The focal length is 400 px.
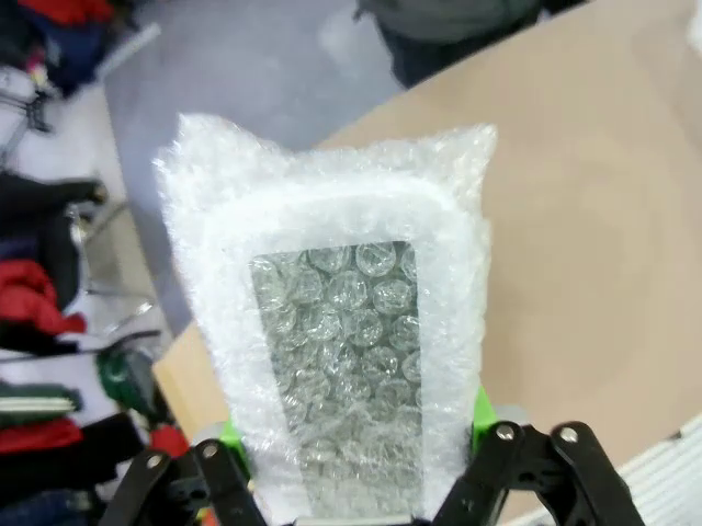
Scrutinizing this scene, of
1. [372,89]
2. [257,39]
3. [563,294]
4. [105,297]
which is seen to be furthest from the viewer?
[105,297]

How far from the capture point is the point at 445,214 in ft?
0.303

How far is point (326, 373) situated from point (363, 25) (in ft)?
5.706

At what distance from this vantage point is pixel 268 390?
0.341 feet

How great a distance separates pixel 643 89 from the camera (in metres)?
0.412

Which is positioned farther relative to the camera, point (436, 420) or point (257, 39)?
point (257, 39)

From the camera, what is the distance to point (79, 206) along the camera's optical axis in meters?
1.890

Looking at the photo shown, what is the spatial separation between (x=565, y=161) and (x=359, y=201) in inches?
18.21

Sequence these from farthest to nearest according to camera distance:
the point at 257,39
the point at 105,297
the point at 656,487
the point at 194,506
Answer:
the point at 105,297 > the point at 257,39 > the point at 656,487 > the point at 194,506

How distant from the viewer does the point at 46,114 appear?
216.9 centimetres

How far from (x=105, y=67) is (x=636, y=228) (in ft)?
9.206

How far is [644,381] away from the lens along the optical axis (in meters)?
0.408

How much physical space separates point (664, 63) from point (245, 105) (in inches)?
63.32

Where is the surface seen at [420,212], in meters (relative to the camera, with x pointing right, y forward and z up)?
(0.015, 0.092, 0.013)

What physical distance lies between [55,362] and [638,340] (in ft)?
8.296

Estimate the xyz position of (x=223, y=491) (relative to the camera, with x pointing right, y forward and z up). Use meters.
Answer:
(-0.032, 0.084, -0.055)

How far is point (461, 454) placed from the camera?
11.0 cm

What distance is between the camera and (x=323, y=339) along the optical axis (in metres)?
0.099

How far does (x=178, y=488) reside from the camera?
90 millimetres

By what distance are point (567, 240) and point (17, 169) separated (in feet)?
11.617

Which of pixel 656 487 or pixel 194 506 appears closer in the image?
pixel 194 506

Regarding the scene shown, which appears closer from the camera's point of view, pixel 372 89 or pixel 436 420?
pixel 436 420

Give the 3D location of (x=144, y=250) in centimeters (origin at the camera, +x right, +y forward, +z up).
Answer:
(-103.1, 176.7, 9.3)
